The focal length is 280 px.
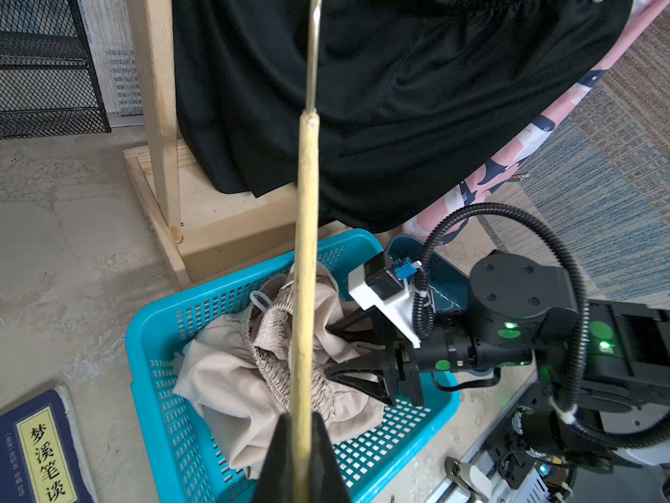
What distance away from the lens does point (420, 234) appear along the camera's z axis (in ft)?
1.755

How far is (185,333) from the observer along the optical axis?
32.1 centimetres

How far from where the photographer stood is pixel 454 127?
1.084 feet

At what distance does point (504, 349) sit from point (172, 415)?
328mm

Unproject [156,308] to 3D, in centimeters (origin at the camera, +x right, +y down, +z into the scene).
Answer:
(-18.1, 5.4, 26.7)

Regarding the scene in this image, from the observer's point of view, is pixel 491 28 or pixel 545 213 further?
pixel 545 213

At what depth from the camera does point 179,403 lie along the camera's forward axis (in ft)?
0.999

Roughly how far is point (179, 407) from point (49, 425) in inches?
5.13

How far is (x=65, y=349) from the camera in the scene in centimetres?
30.2

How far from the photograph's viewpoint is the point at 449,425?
490mm

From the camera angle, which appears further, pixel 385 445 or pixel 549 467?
pixel 549 467

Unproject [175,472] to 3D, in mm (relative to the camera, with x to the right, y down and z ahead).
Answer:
(-142, 183, 239)

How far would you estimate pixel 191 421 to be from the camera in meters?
0.320

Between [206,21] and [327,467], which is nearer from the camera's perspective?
[327,467]

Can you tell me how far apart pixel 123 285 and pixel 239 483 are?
0.273 meters

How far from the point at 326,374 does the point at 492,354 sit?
16.8 centimetres

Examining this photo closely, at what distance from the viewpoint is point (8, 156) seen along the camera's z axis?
0.340m
